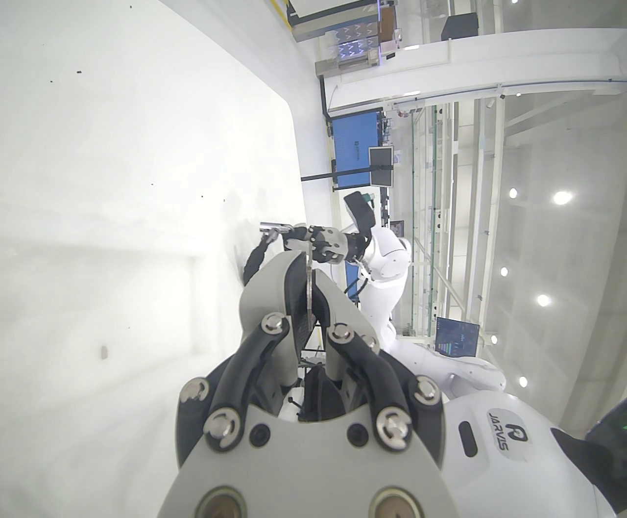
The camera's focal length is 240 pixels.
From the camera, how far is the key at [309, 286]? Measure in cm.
It's about 12 centimetres away.
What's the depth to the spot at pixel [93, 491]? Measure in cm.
The camera is 17 centimetres from the spot at pixel [93, 491].
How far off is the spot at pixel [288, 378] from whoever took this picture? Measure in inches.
4 inches or so.
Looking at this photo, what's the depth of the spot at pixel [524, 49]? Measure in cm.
The spot at pixel [524, 49] sits about 264 centimetres away.
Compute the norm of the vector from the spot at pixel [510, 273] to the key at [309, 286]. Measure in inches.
The distance is about 205 inches.
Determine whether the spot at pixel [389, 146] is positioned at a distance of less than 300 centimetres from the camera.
yes
